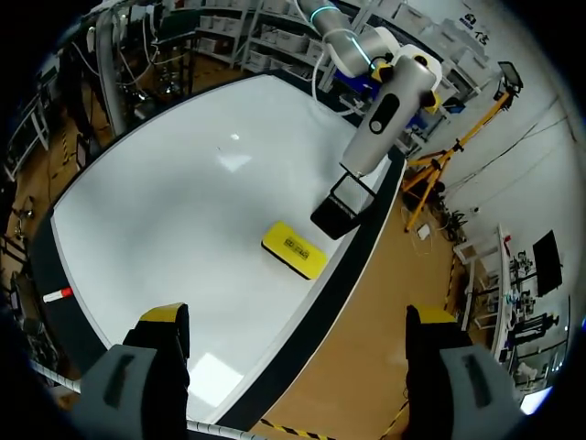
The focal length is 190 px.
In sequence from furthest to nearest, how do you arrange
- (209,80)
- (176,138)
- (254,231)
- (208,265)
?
(209,80) → (176,138) → (254,231) → (208,265)

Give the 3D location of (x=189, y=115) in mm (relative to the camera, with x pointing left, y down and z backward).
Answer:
(284, -285, -393)

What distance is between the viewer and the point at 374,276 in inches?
51.77

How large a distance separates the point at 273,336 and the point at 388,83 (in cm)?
38.3

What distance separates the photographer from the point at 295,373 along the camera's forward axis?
256 millimetres

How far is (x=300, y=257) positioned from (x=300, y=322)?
0.11 meters

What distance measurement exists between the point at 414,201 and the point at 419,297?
0.98 metres

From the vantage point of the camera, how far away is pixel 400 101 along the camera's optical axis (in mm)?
159

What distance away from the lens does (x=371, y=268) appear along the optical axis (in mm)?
1336

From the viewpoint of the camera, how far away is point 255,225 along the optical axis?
33.7 cm

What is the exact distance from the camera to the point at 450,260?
1726 mm

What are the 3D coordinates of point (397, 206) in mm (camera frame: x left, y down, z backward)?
(-977, -171, -1702)

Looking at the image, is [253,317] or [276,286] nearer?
[253,317]

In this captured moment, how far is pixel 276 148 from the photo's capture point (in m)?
0.43

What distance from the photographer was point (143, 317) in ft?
0.24

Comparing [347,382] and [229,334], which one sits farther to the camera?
[347,382]

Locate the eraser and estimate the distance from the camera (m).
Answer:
(293,250), 0.317 m

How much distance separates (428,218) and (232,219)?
2.22 m
